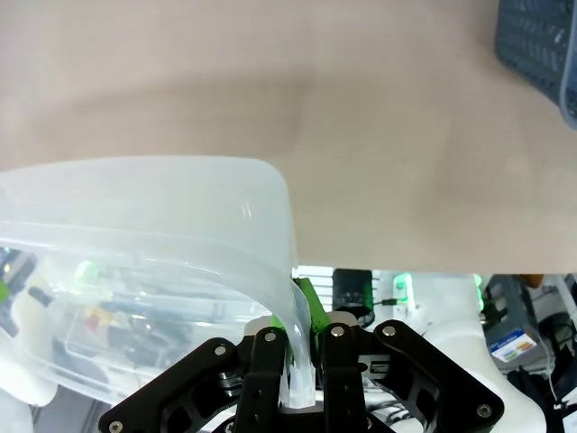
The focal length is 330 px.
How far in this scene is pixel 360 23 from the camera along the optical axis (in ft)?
0.780

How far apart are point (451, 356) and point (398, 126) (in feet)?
1.134

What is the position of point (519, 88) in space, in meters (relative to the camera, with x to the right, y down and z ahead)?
(0.226, -0.132, 0.244)

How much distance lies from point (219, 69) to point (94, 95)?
0.501ft

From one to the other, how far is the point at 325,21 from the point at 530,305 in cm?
185.7

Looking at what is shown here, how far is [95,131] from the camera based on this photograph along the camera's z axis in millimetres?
328

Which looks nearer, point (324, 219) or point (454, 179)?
point (454, 179)

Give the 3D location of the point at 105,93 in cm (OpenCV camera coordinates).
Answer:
(-20.0, -14.2, 29.8)

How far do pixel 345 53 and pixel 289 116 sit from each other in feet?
0.264

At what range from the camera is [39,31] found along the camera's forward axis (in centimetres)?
24.6

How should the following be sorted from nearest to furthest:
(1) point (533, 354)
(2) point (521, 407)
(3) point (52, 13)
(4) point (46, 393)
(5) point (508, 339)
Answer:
(3) point (52, 13)
(2) point (521, 407)
(4) point (46, 393)
(5) point (508, 339)
(1) point (533, 354)

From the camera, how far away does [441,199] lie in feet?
1.107

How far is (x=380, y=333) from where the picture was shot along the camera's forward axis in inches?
4.26

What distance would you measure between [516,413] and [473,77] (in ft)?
1.378

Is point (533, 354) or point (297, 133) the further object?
point (533, 354)

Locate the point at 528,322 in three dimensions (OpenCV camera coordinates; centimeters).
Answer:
(118.7, 48.8, 126.0)

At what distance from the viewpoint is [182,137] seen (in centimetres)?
32.6

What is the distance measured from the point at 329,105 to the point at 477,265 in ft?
0.963

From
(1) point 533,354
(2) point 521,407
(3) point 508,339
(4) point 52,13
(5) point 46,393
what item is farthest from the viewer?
(1) point 533,354

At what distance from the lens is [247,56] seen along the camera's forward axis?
0.267 m

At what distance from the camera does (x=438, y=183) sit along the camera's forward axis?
12.79 inches

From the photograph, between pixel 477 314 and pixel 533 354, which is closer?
pixel 477 314

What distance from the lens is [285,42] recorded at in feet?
0.841
